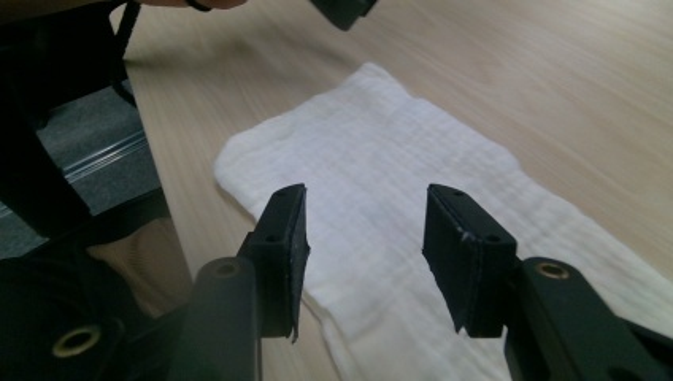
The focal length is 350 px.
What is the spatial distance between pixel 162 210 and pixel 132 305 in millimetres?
165

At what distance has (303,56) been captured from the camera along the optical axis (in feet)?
0.981

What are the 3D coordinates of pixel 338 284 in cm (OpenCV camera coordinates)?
(0.2, 4.9, 17.8)

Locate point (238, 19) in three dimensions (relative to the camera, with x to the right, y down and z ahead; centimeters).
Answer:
(-10.0, -17.5, 35.3)

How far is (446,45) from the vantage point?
282mm

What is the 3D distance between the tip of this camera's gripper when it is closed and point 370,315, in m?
0.078

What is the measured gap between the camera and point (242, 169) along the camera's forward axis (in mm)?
229

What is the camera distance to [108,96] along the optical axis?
1445mm

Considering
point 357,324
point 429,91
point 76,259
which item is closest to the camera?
point 357,324

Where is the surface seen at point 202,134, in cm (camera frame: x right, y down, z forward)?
(-10.1, -4.2, 26.1)

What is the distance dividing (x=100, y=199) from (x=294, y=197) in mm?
1281

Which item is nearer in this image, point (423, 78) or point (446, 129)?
point (446, 129)

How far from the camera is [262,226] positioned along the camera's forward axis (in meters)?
0.080

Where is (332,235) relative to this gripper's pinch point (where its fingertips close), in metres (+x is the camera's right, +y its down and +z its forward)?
(-0.011, 0.019, 0.082)

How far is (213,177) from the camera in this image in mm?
234

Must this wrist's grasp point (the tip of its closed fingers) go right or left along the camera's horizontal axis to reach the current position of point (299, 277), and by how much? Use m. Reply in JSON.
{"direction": "left", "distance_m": 0.018}

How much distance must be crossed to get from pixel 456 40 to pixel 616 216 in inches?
7.05

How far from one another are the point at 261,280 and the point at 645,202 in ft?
0.696

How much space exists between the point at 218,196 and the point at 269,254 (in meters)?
0.165

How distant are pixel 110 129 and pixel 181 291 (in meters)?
1.316

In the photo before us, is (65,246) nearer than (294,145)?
No

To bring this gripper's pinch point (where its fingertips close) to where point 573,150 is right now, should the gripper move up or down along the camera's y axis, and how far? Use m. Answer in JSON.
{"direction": "up", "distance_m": 0.031}

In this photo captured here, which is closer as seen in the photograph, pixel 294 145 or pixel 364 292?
pixel 364 292

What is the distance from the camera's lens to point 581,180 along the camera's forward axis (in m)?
0.195

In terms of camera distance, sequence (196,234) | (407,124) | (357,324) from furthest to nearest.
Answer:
(407,124) > (196,234) > (357,324)

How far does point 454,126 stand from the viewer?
228 millimetres

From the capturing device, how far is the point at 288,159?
230 mm
